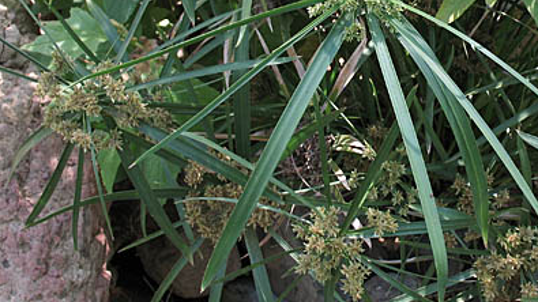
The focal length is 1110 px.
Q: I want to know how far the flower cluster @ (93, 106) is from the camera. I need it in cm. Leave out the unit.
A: 75.0
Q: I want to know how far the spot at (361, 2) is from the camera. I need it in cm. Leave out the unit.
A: 69.2
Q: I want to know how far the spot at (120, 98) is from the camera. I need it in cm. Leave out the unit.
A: 75.5
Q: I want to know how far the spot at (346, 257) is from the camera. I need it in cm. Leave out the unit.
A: 78.5
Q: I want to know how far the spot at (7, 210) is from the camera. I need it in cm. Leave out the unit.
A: 92.1
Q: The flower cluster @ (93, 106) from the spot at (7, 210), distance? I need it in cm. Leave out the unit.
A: 22.8
